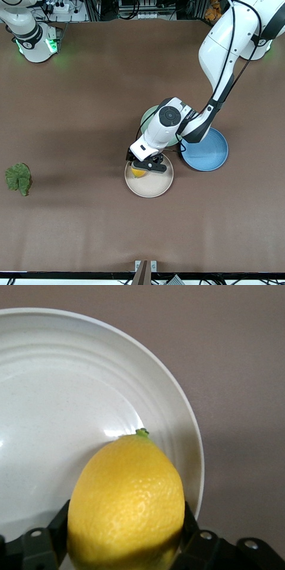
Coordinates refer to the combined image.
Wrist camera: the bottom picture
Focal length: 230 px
Operator: In this image, which is closer: the lemon near (128, 493) or the plate near (34, 398)?
Robot: The lemon.
Operator: Give me the direct distance from the point at (9, 323) to the plate near (34, 398).
Robot: 46mm.
Operator: Judging from the image, how far is the point at (128, 445) from the lemon near (128, 493)?
Robot: 30mm.
Operator: Which is closer to where the photo was taken from, the point at (128, 445) or the point at (183, 425)?
Robot: The point at (128, 445).
Operator: Less than 200mm between the lens and the point at (41, 447)?
Robot: Yes.
Operator: Camera distance of the point at (124, 453)?
Robot: 126mm.
Operator: depth of the point at (9, 323)
Robot: 137mm.
Operator: Checking: how far is the point at (116, 416) from my camera right now?
Robot: 162mm.
